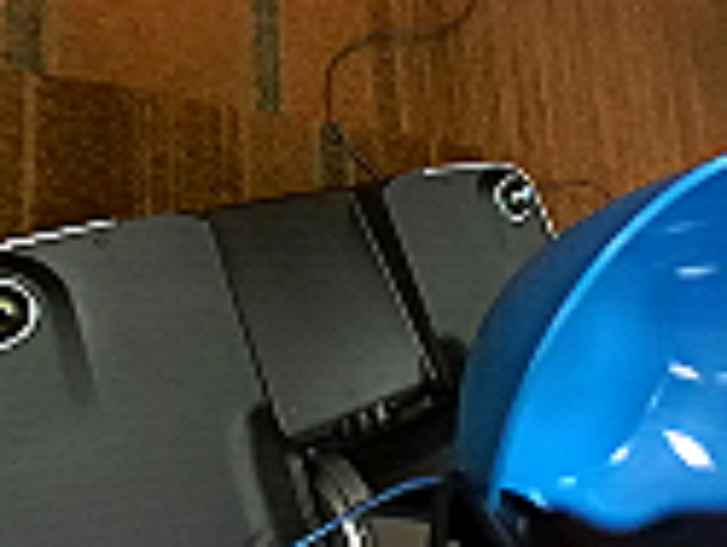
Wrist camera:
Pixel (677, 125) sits 55 inches from the camera.
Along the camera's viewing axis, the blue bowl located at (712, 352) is 7 inches out.
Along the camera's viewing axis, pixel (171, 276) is 18 inches out.
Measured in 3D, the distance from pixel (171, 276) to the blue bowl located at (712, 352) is 16 inches.
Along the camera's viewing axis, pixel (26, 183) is 26 inches out.
